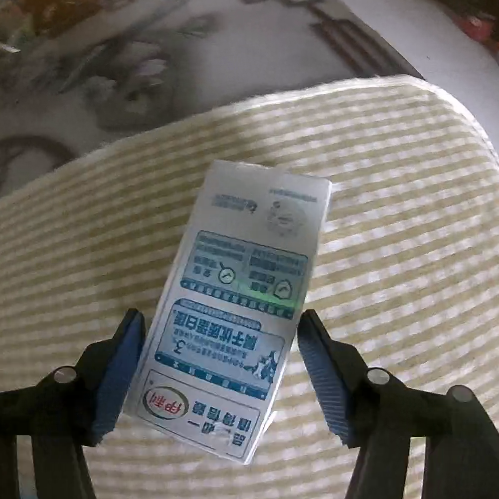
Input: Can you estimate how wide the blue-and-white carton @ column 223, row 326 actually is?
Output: Approximately 2 in.
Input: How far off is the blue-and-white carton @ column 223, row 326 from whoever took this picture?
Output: Around 4 in.
